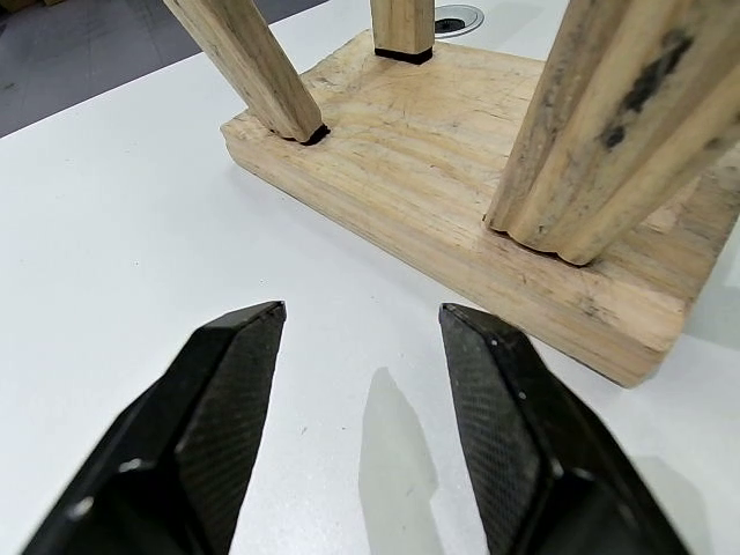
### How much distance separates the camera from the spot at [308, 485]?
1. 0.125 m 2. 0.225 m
1.

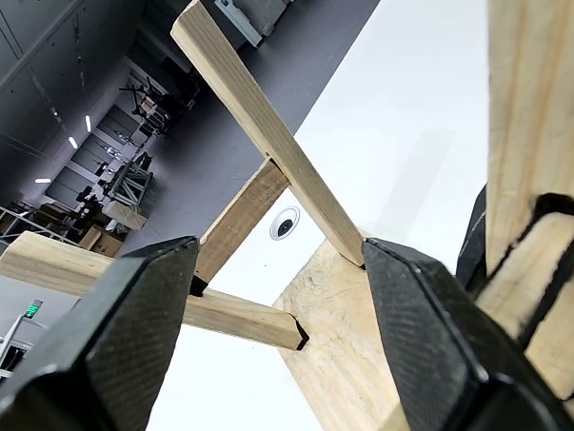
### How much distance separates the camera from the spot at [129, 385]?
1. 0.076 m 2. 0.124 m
1.

